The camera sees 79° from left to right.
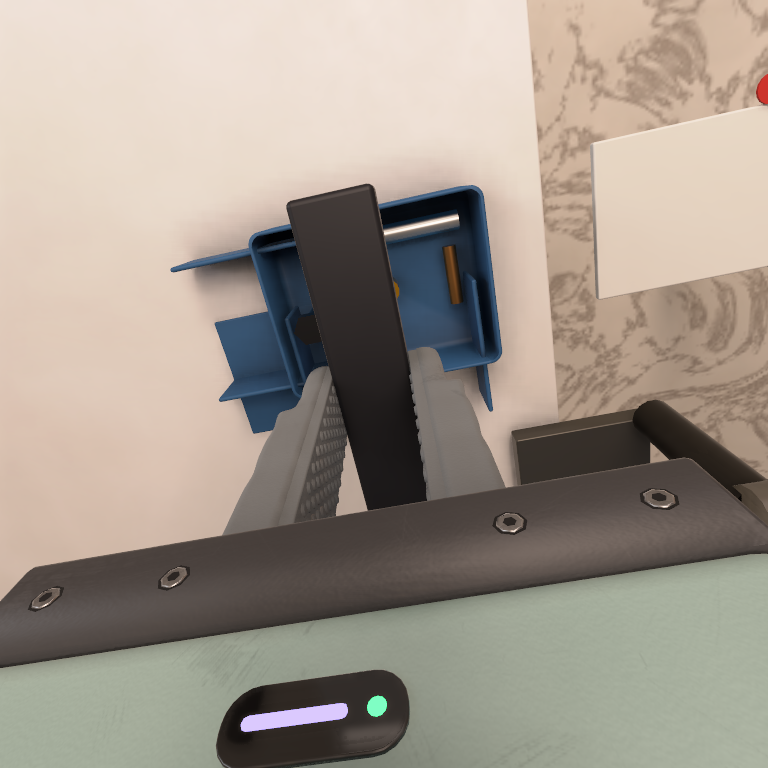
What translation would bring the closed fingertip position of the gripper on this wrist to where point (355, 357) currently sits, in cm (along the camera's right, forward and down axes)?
(-0.7, -2.3, -1.0)

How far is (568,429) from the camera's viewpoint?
460 mm

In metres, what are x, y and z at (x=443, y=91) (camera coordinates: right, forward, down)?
(0.047, 0.369, -0.230)

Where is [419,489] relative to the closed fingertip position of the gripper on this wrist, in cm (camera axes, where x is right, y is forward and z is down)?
(1.6, -0.2, 4.1)

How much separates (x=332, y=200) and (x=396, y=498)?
0.11 meters

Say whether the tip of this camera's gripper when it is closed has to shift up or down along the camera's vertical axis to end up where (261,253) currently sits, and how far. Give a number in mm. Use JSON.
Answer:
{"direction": "up", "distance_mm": 106}

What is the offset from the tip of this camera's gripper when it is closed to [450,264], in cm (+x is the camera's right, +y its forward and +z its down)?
(6.0, 21.8, -10.3)

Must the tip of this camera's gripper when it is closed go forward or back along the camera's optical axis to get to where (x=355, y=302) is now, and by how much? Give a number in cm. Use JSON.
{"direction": "back", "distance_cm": 3.0}

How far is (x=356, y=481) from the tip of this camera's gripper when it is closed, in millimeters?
338

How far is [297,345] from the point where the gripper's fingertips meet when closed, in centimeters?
22.8

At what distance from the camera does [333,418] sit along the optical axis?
0.510 feet

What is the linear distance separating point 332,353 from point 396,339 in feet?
0.07

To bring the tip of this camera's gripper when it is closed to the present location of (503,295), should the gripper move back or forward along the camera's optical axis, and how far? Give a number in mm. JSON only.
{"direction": "forward", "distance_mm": 243}

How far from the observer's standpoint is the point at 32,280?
1.397 ft

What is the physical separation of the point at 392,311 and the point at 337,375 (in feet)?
0.10

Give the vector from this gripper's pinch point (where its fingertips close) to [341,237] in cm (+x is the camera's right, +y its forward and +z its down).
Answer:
(-1.1, -3.8, -4.7)

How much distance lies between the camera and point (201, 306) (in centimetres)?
43.4

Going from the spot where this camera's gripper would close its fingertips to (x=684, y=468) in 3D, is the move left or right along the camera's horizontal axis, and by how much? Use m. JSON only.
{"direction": "right", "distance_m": 0.047}

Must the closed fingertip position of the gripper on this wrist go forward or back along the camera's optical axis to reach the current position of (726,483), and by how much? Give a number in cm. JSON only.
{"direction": "forward", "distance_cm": 14.5}

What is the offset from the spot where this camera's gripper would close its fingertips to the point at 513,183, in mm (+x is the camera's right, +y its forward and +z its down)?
(111, 208, -169)
